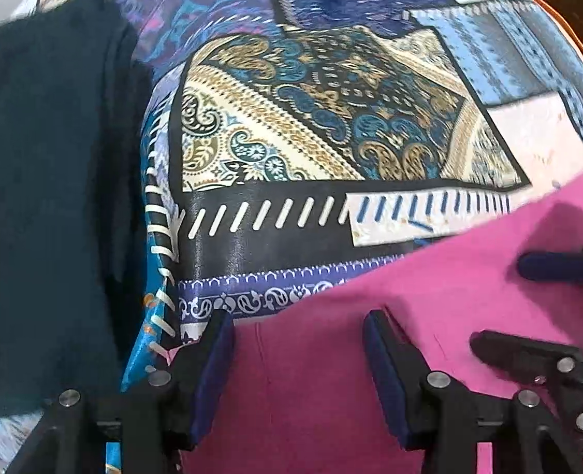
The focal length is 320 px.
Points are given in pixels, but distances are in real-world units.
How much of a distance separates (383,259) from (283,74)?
4.58 inches

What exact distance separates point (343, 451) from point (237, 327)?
0.208ft

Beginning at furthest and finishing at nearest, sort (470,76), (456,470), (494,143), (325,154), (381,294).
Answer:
(470,76), (494,143), (325,154), (381,294), (456,470)

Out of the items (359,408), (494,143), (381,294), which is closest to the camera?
(359,408)

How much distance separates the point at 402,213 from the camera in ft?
0.518

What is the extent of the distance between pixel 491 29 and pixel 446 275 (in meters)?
0.289

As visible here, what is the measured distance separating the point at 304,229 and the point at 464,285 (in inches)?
3.19

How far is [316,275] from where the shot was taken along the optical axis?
141mm

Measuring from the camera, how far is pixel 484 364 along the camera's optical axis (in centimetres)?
11.4

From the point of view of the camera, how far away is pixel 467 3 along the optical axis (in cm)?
24.2

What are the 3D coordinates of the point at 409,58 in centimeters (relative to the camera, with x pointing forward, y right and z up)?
(24.1, 10.5, 16.2)

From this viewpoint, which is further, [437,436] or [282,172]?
[282,172]

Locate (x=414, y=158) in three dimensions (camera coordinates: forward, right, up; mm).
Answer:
(171, 71, 46)

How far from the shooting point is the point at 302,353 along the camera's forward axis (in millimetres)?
113

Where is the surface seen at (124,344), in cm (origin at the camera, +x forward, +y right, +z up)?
(10.4, -6.4, -4.1)

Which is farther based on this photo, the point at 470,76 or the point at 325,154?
the point at 470,76

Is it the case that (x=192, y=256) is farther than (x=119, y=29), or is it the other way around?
(x=119, y=29)

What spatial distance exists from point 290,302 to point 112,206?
89 millimetres

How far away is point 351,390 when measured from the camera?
0.353 ft

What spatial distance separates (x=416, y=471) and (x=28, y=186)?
0.215m

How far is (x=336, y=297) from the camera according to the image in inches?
5.15

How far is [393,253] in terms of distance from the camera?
150mm

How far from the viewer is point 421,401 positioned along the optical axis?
69 mm
